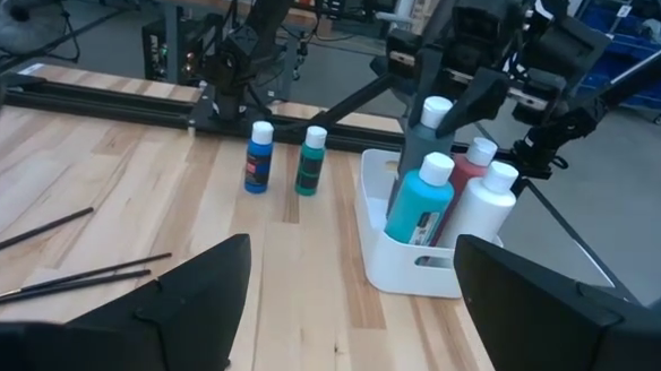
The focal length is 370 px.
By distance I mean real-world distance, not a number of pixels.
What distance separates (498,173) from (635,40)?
176.34 inches

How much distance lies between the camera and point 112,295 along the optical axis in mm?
346

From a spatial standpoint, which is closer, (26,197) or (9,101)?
(26,197)

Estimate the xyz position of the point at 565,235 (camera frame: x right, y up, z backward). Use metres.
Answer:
(1.324, -0.284, -2.063)

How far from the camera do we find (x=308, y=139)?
49.9 cm

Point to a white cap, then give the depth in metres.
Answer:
(437, 111), 0.354 metres

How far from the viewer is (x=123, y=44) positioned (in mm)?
3181

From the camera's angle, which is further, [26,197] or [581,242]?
[581,242]

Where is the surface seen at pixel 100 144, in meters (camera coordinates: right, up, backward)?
(-0.346, 0.062, -0.545)

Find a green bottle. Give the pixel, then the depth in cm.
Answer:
(311, 163), 51.1 cm

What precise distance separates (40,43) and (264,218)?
3134 millimetres

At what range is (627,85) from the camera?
62.3 cm

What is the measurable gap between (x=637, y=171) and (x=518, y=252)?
78.84 inches

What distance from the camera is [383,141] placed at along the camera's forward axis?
707 mm

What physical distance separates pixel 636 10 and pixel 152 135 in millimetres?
4610

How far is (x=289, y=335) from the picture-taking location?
1.148ft

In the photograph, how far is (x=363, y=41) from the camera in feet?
13.42

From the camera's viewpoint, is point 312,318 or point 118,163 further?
point 118,163

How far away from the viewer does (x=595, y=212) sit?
2.33 meters

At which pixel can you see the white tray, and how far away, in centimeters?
[398, 268], 39.2 centimeters
